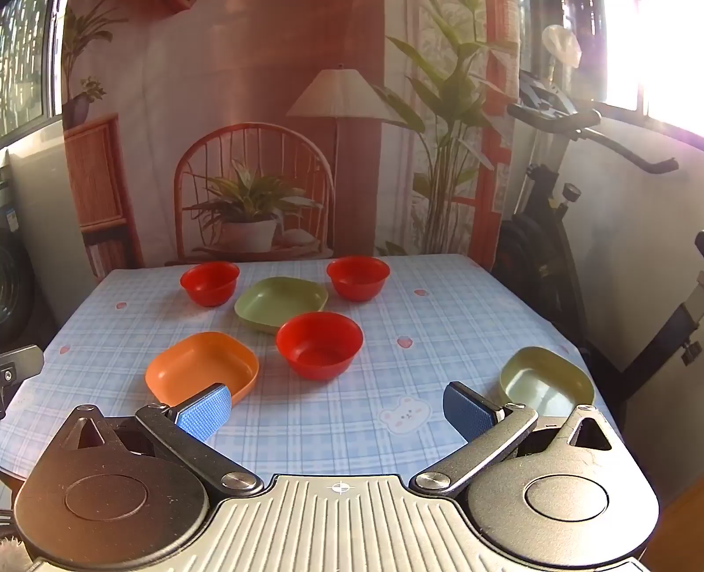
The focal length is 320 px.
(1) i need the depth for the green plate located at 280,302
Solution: 59.6cm.
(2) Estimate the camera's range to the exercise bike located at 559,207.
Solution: 75.9cm.
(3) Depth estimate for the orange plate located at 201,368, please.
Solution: 44.2cm.
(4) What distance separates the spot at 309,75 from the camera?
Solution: 62.2cm.
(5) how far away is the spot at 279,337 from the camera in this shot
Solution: 45.7cm.
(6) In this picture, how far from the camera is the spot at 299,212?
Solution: 82.3cm.
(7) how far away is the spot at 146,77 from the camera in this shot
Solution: 55.5cm.
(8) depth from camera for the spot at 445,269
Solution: 73.0cm.
